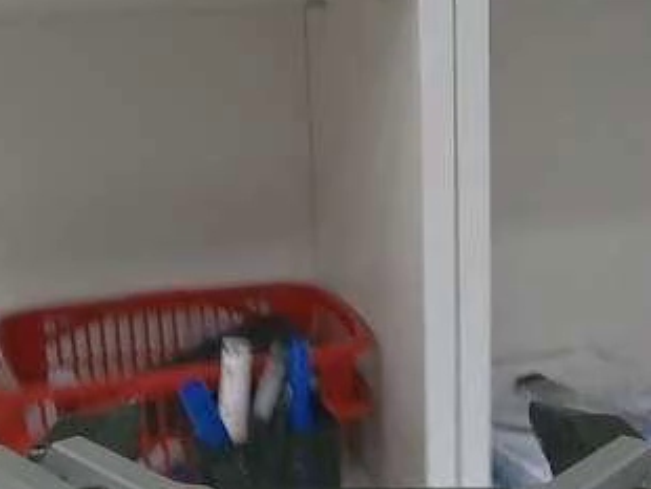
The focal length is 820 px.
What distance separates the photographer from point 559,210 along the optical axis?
2.378ft

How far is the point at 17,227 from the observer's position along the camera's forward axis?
0.605 metres

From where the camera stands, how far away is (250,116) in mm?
634

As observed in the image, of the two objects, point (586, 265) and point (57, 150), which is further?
point (586, 265)

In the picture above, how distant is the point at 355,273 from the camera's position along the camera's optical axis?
22.25 inches

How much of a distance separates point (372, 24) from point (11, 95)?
0.907 feet

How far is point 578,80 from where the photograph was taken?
0.703m

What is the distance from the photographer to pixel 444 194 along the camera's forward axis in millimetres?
430

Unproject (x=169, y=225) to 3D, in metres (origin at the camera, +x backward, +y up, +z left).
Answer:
(-0.634, 0.015, 0.121)

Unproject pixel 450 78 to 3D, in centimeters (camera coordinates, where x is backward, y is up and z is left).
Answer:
(-41.9, 8.5, -6.3)

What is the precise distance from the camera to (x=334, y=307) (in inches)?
23.36

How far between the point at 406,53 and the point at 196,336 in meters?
0.309

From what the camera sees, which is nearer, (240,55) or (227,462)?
(227,462)

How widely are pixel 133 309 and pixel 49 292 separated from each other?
2.55 inches

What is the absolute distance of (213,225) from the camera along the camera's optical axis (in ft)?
2.109

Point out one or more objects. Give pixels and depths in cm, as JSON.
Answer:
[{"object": "black pen holder", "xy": [257, 448], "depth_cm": 40.3}]

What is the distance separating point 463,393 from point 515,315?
294mm

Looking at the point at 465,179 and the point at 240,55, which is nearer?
the point at 465,179
